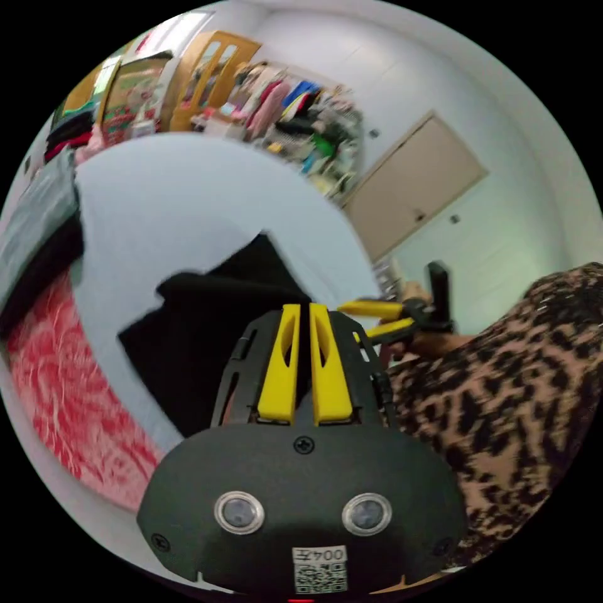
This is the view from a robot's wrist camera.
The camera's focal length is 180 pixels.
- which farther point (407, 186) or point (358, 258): point (407, 186)
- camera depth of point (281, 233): 1.6 ft
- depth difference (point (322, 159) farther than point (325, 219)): 2.9 ft
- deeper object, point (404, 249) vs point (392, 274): point (404, 249)
